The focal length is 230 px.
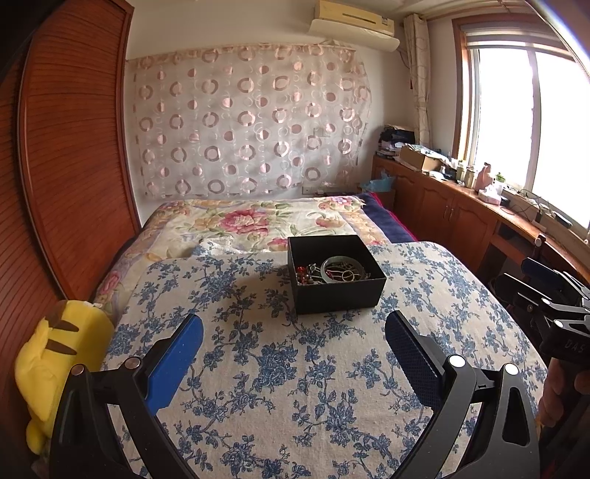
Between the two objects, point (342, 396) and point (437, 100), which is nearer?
point (342, 396)

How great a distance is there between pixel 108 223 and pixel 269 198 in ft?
5.168

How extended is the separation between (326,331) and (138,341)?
0.270m

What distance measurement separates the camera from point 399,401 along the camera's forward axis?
0.643 ft

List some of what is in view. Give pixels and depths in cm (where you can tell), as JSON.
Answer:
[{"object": "floral bedspread", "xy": [258, 221], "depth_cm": 121.9}, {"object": "yellow plush toy", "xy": [55, 369]}, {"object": "cluttered wooden cabinet", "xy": [460, 206], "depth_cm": 119.3}, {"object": "wooden wardrobe", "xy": [73, 147]}, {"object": "blue-flowered cloth", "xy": [276, 369], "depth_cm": 24.1}, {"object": "black open box", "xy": [335, 276]}]

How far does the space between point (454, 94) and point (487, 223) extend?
1275mm

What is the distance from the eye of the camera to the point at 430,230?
1.519 metres

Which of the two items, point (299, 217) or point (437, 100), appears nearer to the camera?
point (299, 217)

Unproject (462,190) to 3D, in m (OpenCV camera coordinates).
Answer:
(1.158, -0.414, 1.206)

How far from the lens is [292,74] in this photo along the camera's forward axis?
1583 mm

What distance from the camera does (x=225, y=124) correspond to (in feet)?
5.674

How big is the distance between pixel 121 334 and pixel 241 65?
213.9 cm

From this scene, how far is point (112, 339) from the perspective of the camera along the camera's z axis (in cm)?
23.7

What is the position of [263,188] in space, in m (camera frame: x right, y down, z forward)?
(-0.302, -0.601, 2.132)

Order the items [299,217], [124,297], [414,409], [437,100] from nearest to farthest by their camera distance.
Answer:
[414,409] → [124,297] → [299,217] → [437,100]

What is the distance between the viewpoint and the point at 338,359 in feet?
0.831

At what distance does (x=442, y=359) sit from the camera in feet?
0.210

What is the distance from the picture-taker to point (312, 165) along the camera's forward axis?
2095 millimetres
